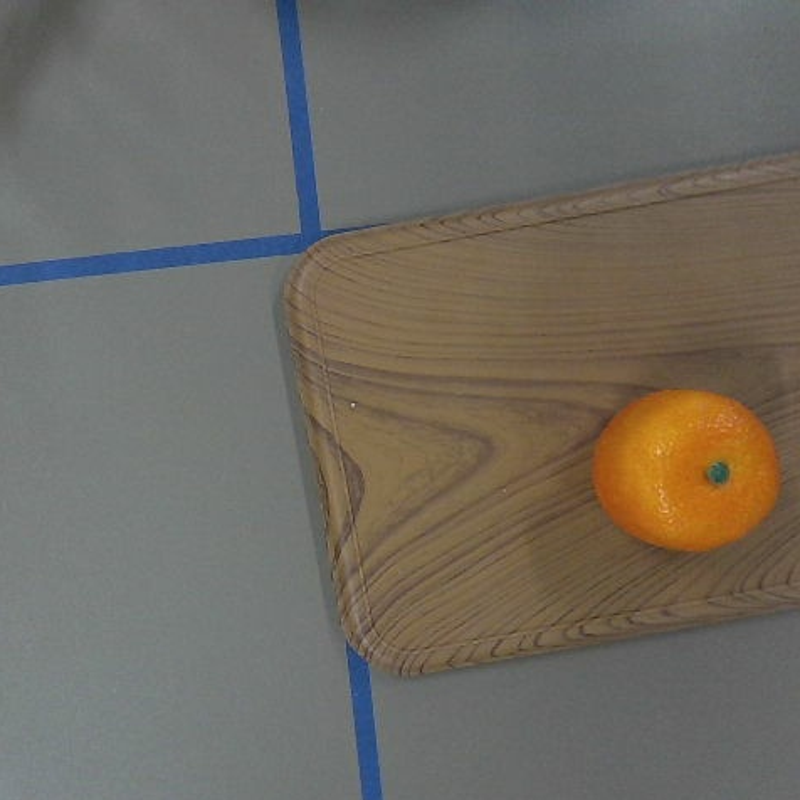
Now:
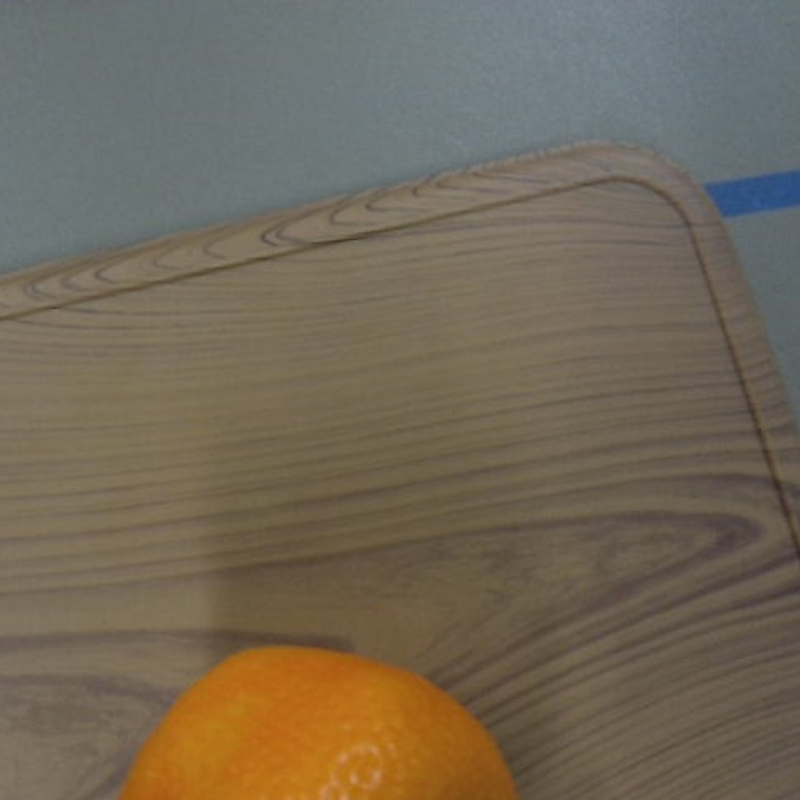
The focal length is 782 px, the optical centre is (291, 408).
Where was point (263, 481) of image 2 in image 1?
[652, 315]
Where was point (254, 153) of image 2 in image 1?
[647, 140]
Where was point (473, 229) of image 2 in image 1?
[766, 192]
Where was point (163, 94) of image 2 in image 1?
[599, 103]
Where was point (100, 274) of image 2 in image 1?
[575, 205]
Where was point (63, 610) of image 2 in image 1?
[554, 369]
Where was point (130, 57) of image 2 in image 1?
[581, 80]
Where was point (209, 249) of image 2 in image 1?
[630, 195]
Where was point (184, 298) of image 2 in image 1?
[617, 220]
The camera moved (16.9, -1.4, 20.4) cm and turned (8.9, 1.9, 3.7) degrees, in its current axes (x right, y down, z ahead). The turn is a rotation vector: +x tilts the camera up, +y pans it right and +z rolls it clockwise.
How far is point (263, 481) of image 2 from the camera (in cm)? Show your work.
Same point in image 1: (652, 315)
Lens distortion: small
With the camera's turn undone = (652, 315) rotated by (-8.9, -1.9, -3.7) degrees = (615, 416)
Disparity in x = 615 − 263 = 352 px
Pixels from centre = 615 − 291 = 324 px
Depth = (focal length × move right − pixels from centre × move ahead) ÷ disparity = (782 × 16.9 − 324 × 20.4) ÷ 352 = (13215.8 − 6609.6) ÷ 352 = 6606.2 ÷ 352 = 18.8 cm
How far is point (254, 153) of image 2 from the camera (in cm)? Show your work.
Same point in image 1: (647, 140)
Lens distortion: small
With the camera's turn undone = (647, 140) rotated by (-8.9, -1.9, -3.7) degrees = (589, 252)
Disparity in x = 589 − 254 = 335 px
Pixels from centre = 589 − 291 = 298 px
Depth = (focal length × move right − pixels from centre × move ahead) ÷ disparity = (782 × 16.9 − 298 × 20.4) ÷ 335 = (13215.8 − 6079.2) ÷ 335 = 7136.6 ÷ 335 = 21.3 cm
